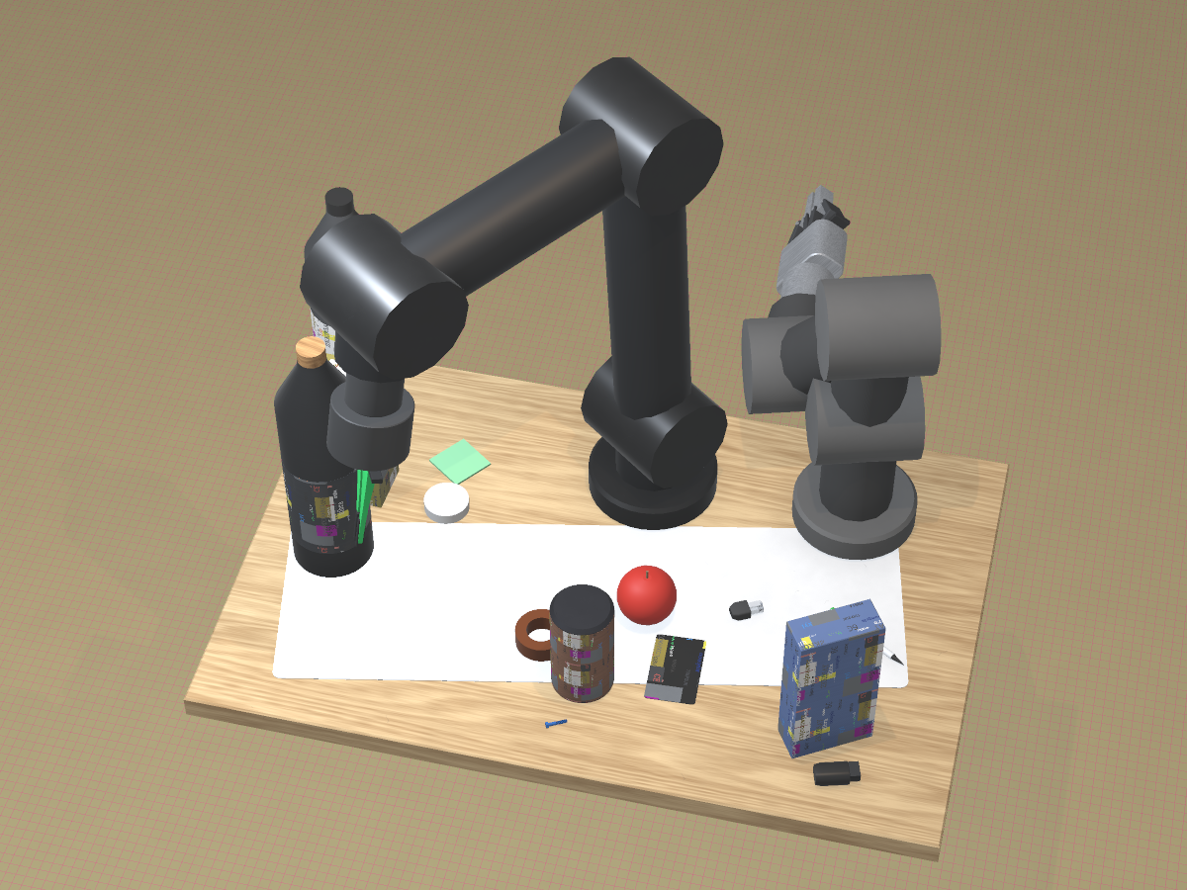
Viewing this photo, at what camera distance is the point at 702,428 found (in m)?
2.838

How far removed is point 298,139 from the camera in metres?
4.520

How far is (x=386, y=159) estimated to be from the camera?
448.5 cm

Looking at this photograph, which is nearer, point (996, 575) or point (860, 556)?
point (860, 556)

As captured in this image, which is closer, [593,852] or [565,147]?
[565,147]

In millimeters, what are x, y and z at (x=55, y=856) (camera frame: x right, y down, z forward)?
(-719, 551, 3534)

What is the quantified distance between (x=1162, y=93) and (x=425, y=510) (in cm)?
215.7

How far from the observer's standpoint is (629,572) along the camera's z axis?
2.802m

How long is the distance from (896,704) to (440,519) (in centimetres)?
54.4

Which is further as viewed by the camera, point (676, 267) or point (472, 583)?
point (472, 583)

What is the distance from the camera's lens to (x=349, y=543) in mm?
2832

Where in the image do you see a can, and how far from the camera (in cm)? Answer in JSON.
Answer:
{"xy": [582, 643], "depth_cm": 266.9}

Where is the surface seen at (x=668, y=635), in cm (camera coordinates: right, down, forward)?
(7.9, 20.2, 280.8)

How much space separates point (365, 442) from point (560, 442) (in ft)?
1.658

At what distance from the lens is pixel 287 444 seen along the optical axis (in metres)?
2.726

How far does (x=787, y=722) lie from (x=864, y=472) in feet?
0.980

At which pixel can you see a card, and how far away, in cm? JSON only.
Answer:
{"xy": [675, 668], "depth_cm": 277.7}

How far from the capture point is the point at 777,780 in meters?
2.682

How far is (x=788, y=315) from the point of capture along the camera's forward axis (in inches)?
112.60
